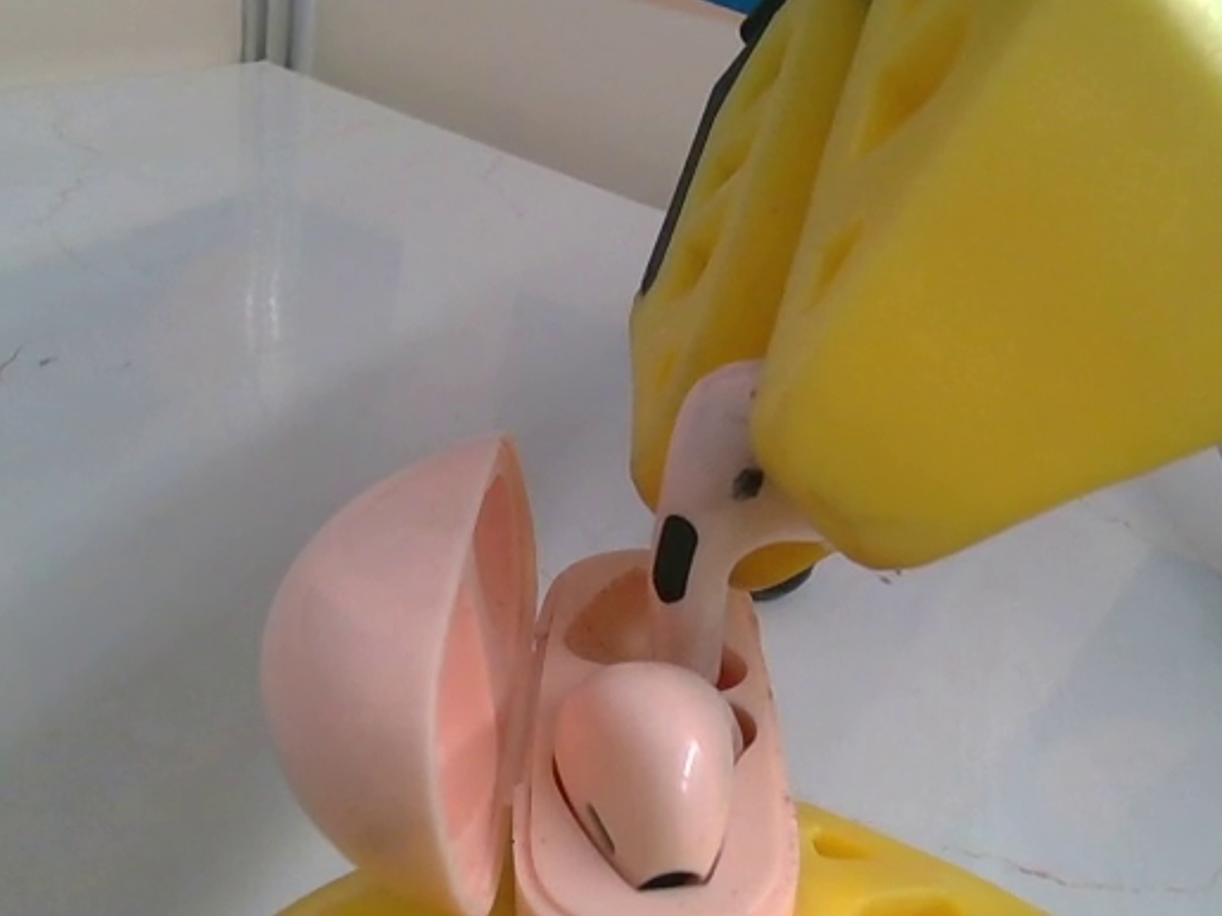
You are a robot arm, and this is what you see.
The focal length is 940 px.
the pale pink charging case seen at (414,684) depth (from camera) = 6 centimeters
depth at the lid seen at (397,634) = 6 centimeters
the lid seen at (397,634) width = 2 centimeters
